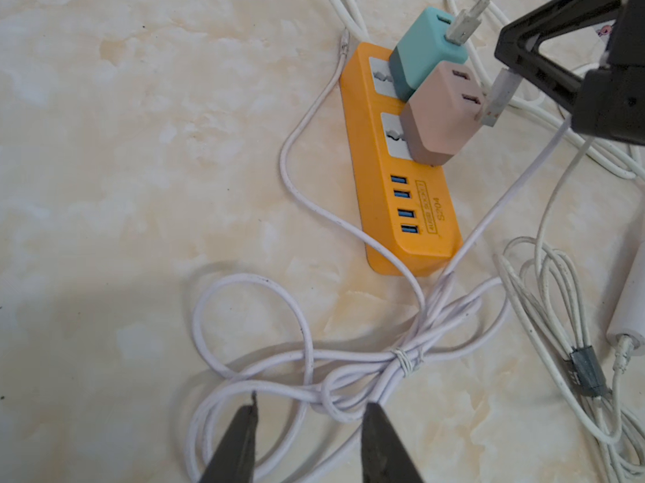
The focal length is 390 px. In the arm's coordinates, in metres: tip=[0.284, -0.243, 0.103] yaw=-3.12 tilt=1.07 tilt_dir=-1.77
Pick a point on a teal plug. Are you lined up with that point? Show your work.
Teal plug: pixel (423, 48)
Spot straight below the gripper: (233, 442)
Offset right in the picture ≈ 0.083 m
Offset up in the picture ≈ 0.199 m
Picture right, in the arm's axes = (cos(yaw), sin(yaw)) = (cos(-3.12), sin(-3.12)) = (-1.000, -0.022)
Picture up, in the arm's axes = (-sin(yaw), cos(yaw)) = (0.022, -1.000)
Move = offset right × picture right + offset up × picture up = 0.083 × (-1.000, -0.022) + 0.199 × (0.022, -1.000) = (-0.079, -0.201) m
New position = tip + move = (0.284, -0.243) + (-0.079, -0.201) = (0.205, -0.444) m
Length of the move = √((-0.079)² + (-0.201)²) = 0.216 m
Lined up (within 0.02 m)? 0.216 ≥ 0.02, so no
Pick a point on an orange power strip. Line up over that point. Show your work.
Orange power strip: pixel (407, 217)
Spot straight below the gripper: (233, 442)
Offset right in the picture ≈ 0.082 m
Offset up in the picture ≈ 0.105 m
Picture right, in the arm's axes = (cos(yaw), sin(yaw)) = (cos(-3.12), sin(-3.12)) = (-1.000, -0.022)
Picture up, in the arm's axes = (-sin(yaw), cos(yaw)) = (0.022, -1.000)
Move = offset right × picture right + offset up × picture up = 0.082 × (-1.000, -0.022) + 0.105 × (0.022, -1.000) = (-0.080, -0.107) m
New position = tip + move = (0.284, -0.243) + (-0.080, -0.107) = (0.204, -0.350) m
Length of the move = √((-0.080)² + (-0.107)²) = 0.134 m
Lined up before moving (within 0.02 m)? 0.134 ≥ 0.02, so no
